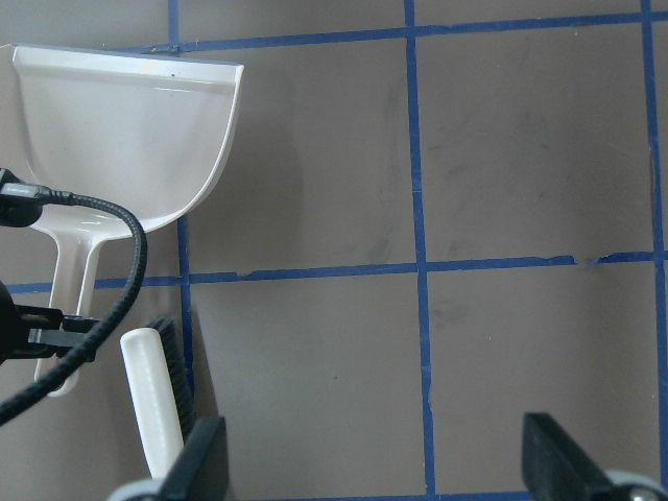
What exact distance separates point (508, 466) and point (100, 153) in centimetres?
52.7

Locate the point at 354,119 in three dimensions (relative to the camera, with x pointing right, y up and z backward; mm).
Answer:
(14, 130, -489)

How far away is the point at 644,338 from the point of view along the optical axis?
48.3 centimetres

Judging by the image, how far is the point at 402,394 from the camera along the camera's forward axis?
19.41 inches

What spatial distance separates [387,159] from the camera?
48.9 cm

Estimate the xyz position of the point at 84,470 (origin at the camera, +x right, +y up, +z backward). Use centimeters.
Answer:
(-27.0, -23.5, -50.6)

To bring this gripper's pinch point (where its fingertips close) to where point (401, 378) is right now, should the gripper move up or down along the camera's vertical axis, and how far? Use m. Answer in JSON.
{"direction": "down", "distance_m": 0.074}

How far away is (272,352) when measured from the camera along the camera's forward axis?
0.497 m

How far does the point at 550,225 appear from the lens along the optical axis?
0.484 m

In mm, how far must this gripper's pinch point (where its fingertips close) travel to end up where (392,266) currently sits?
336

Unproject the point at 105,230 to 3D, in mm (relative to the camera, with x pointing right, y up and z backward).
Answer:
(-208, 15, -428)

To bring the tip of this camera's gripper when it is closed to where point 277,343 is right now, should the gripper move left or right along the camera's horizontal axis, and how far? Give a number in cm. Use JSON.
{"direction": "left", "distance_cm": 7.6}

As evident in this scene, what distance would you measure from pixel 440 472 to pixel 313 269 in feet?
0.803

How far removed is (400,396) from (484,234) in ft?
0.609

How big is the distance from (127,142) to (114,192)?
5.3 centimetres

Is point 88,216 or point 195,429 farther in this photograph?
point 88,216

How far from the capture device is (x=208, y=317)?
498mm

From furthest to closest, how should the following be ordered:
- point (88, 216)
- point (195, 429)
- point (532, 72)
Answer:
point (532, 72) → point (88, 216) → point (195, 429)

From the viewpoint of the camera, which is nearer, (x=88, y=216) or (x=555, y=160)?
(x=88, y=216)

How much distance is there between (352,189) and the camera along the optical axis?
0.490 m

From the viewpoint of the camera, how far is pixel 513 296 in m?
0.487

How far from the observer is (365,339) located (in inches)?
19.41

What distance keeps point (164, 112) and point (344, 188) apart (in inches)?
7.89

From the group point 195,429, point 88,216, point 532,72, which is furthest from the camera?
point 532,72

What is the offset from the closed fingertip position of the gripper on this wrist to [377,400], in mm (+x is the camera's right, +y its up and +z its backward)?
(27, -97, -334)

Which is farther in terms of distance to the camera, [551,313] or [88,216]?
[551,313]

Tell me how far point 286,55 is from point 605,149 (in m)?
0.334
